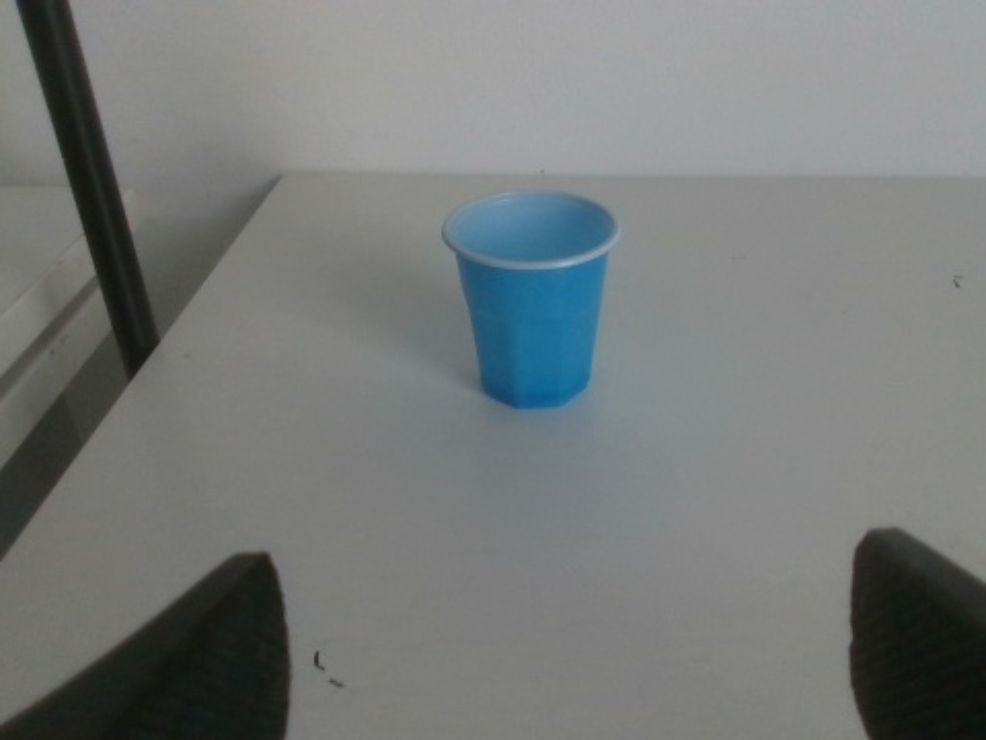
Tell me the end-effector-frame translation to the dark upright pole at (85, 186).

Using the gripper's own axes, the move from the fingertips to the dark upright pole at (85, 186) is 20.6 centimeters to the left, 0.1 centimeters up and 31.4 centimeters forward.

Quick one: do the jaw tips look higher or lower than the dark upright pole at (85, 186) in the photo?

The jaw tips are lower in the photo.

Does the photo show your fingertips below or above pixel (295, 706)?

The fingertips appear above pixel (295, 706) in the photo.

